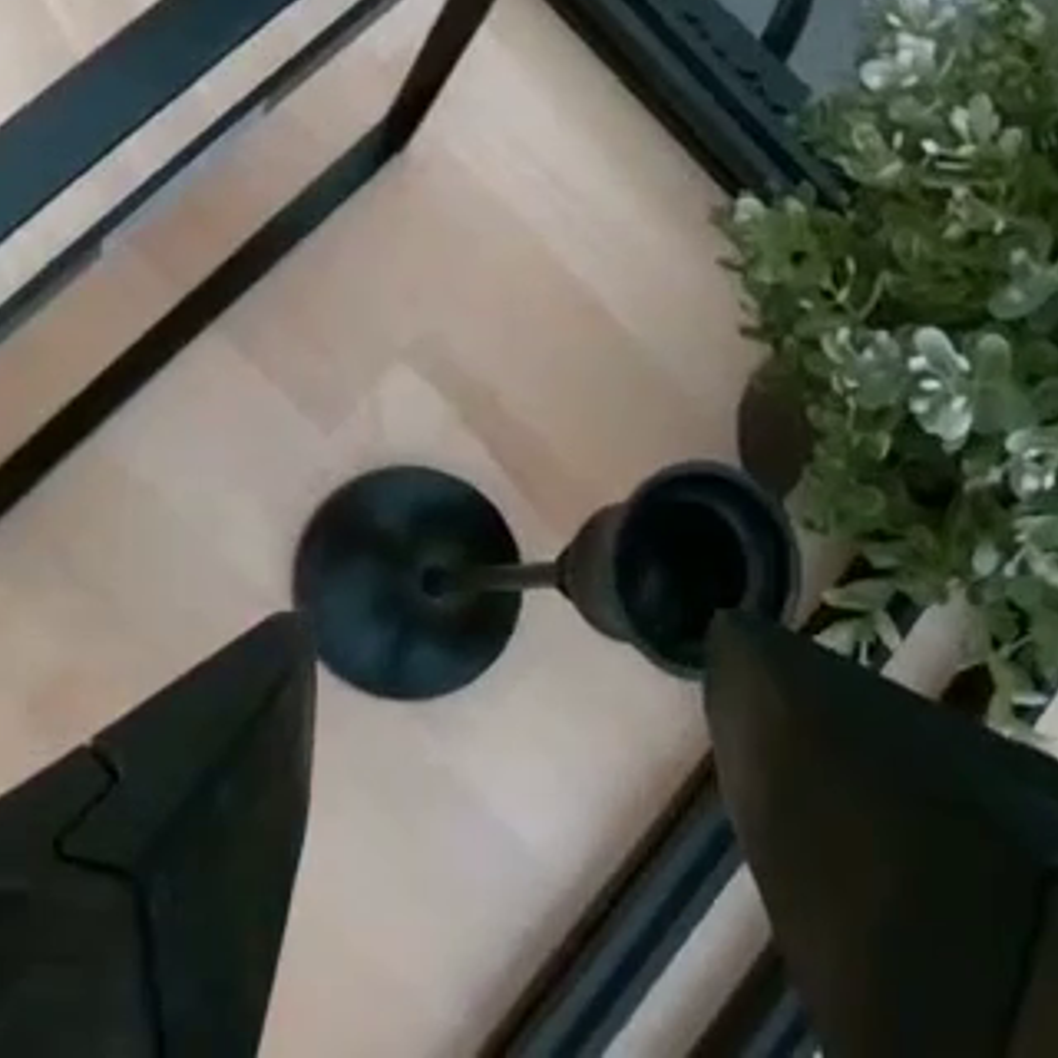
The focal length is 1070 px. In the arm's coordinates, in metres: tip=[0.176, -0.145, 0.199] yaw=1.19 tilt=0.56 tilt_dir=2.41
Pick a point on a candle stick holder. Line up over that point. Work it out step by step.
Candle stick holder: pixel (414, 576)
Where the gripper would land: (286, 650)
Gap right in the image ≈ 0.036 m
Gap up in the image ≈ 0.021 m
Image right, in the arm's axes = (cos(yaw), sin(yaw)) = (cos(1.19), sin(1.19)) = (0.372, 0.928)
Image up, in the arm's axes = (-sin(yaw), cos(yaw)) = (-0.928, 0.372)
Move = gap right * image right + gap up * image up = 0.036 * (0.372, 0.928) + 0.021 * (-0.928, 0.372) = (-0.006, 0.041) m
New position = tip + move = (0.176, -0.145) + (-0.006, 0.041) = (0.170, -0.104) m
Length of the move = sqrt((-0.006)^2 + 0.041^2) = 0.041 m
Already lined up (within 0.02 m)? 0.041 >= 0.02, so no
